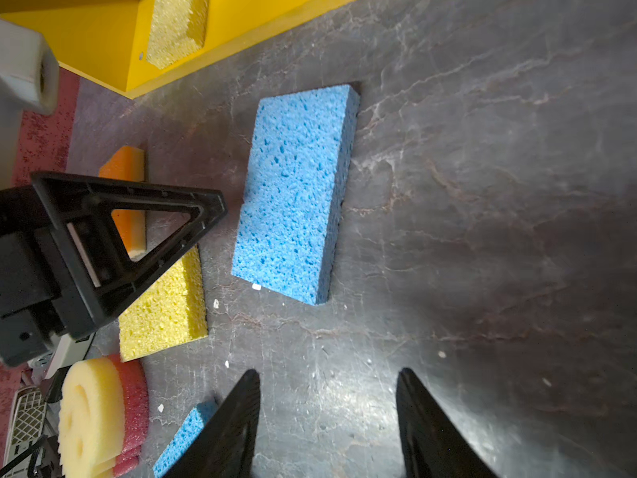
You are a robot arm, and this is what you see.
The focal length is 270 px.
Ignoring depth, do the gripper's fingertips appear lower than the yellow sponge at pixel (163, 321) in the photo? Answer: yes
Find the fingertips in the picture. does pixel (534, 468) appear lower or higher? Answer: lower
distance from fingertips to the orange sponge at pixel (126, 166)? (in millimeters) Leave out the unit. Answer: 321
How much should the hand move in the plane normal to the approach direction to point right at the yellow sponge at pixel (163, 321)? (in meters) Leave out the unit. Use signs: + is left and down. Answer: [+0.138, +0.076]
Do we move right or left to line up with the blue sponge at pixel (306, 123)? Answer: left
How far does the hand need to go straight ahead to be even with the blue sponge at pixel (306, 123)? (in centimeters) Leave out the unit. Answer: 11.6
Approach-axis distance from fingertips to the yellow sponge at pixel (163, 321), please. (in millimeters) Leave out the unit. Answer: 110
